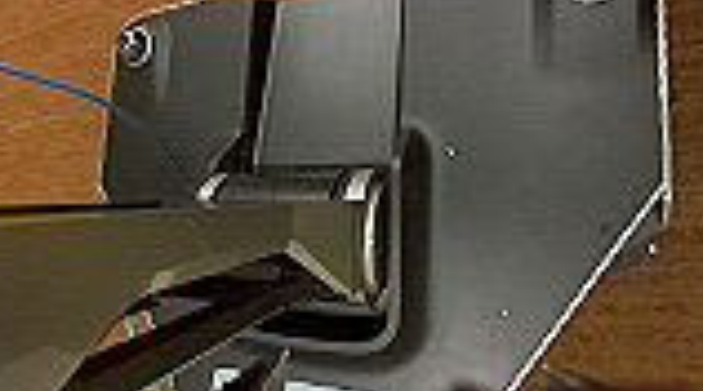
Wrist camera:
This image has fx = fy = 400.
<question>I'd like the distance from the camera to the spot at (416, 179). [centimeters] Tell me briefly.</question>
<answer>In camera coordinates, the spot at (416, 179) has a depth of 39.3 centimeters.</answer>
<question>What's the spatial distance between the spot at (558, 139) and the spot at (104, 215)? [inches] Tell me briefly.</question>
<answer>Measured in 3D, the distance from the spot at (558, 139) to the spot at (104, 215) is 14.2 inches.</answer>
